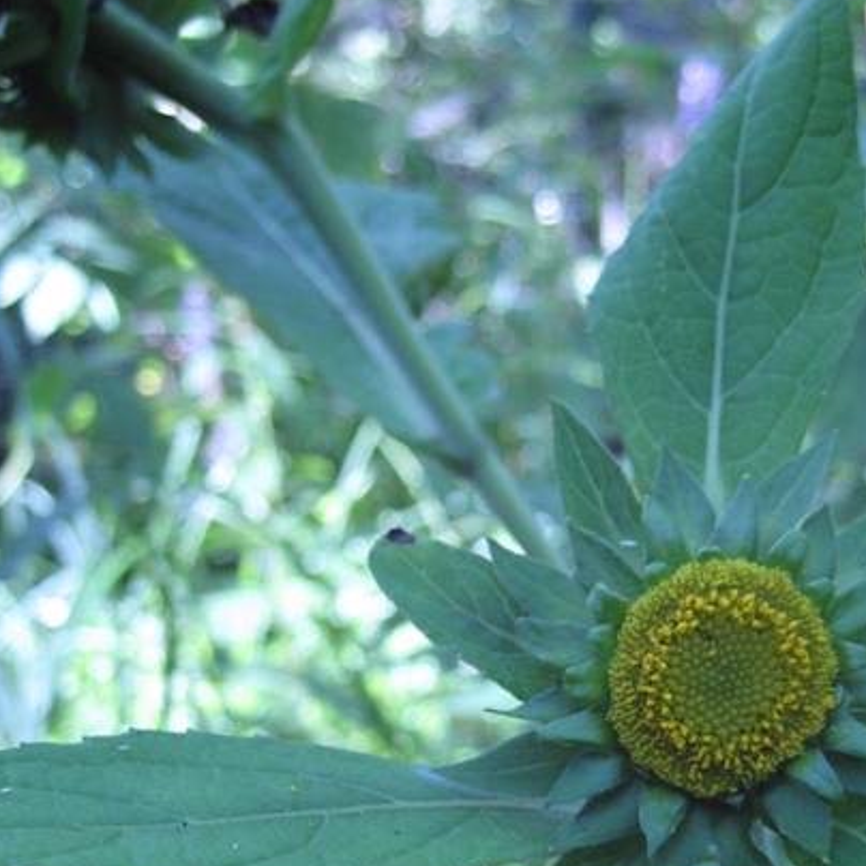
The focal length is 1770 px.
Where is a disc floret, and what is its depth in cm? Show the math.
Pixel: (721, 676)
Opposite edges: (659, 779), (783, 573)
Apparent size = √((783 − 659)² + (779 − 573)²) = 240 px
True size ≈ 2.7 cm
Depth = focal length × true size ÷ apparent size = 1770 × 2.7 ÷ 240 = 19.9 cm
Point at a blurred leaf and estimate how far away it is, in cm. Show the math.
Pixel: (301, 269)
Opposite edges: (163, 157), (438, 427)
Apparent size = √((438 − 163)² + (427 − 157)²) = 385 px
True size ≈ 6.1 cm
Depth = focal length × true size ÷ apparent size = 1770 × 6.1 ÷ 385 = 28.0 cm
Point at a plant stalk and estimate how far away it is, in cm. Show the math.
Pixel: (339, 241)
Opposite edges: (112, 1), (554, 562)
Apparent size = √((554 − 112)² + (562 − 1)²) = 714 px
True size ≈ 10.0 cm
Depth = focal length × true size ÷ apparent size = 1770 × 10.0 ÷ 714 = 24.8 cm
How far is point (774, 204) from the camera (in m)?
0.23
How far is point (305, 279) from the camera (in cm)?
27.7
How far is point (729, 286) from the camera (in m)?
0.23
